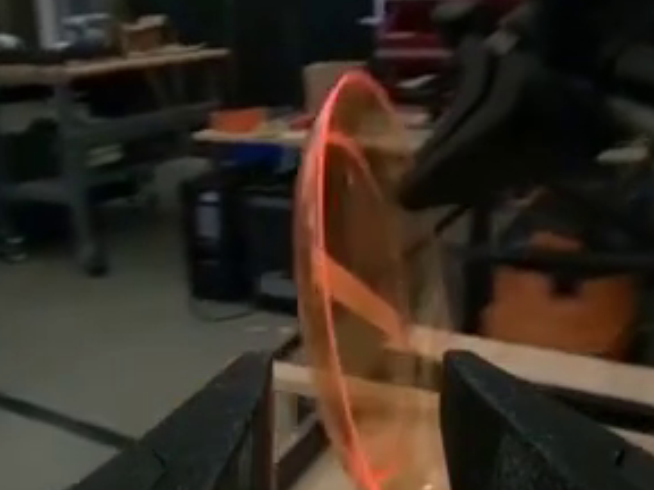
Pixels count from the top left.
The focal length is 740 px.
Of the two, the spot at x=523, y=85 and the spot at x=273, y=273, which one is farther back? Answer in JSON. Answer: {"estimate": "spot at x=273, y=273"}
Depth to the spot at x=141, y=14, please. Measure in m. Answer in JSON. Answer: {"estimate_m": 5.12}
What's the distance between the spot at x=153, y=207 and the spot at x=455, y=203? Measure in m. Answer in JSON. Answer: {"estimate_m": 4.96}
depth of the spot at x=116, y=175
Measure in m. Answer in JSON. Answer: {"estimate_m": 4.37}
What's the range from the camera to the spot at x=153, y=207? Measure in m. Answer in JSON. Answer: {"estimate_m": 5.11}
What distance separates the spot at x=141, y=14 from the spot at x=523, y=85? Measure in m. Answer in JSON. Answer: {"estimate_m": 5.25}
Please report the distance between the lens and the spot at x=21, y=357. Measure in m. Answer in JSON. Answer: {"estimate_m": 3.02}
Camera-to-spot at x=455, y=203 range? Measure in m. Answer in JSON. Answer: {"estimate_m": 0.32}
